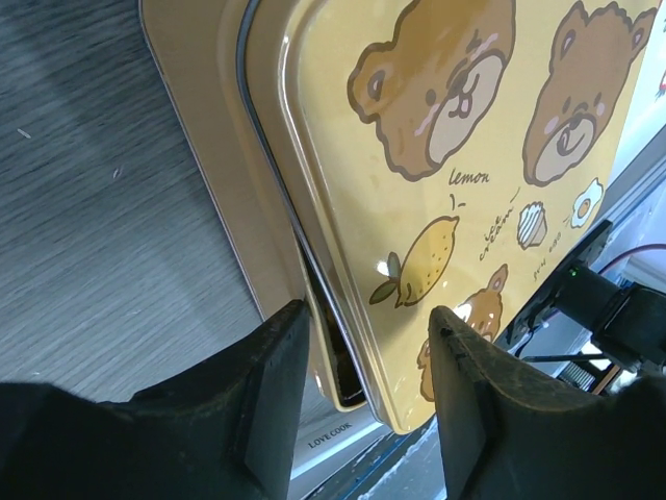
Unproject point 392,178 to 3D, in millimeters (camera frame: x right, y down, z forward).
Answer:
(15, -18, 113)

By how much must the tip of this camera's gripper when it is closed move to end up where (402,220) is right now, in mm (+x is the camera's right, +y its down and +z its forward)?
(8, -27, -25)

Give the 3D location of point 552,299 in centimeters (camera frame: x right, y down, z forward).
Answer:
(26.0, 5.9, 51.0)

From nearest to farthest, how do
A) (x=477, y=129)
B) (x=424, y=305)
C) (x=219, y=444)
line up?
(x=219, y=444), (x=477, y=129), (x=424, y=305)

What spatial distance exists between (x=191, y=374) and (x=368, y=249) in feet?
0.176

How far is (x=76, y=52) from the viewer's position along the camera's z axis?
12.0 cm

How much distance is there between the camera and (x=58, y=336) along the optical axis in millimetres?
160

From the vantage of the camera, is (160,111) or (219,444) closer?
(219,444)

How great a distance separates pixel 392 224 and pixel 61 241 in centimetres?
10.1

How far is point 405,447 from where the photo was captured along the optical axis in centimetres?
48.5

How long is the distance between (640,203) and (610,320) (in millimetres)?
253

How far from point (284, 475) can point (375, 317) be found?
0.049 metres

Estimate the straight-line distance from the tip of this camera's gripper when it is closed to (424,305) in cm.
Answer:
2.1

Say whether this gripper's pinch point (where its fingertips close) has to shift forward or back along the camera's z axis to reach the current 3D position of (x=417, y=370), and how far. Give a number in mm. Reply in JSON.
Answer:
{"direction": "forward", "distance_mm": 21}

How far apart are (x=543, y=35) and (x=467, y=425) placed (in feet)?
0.378

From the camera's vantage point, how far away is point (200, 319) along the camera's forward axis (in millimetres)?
197

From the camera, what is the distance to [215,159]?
13.5cm

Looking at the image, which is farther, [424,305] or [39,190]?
[424,305]

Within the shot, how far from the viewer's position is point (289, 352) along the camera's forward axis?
113mm

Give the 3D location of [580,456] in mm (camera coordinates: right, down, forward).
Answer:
(25, 21, 43)

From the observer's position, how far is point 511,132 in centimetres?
14.2

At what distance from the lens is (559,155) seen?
0.175 metres

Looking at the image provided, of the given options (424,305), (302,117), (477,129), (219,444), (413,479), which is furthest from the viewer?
(413,479)

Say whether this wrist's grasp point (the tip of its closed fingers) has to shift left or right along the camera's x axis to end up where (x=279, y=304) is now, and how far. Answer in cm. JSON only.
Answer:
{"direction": "left", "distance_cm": 3.1}

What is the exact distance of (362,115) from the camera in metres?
0.097

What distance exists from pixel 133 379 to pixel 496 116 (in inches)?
6.78
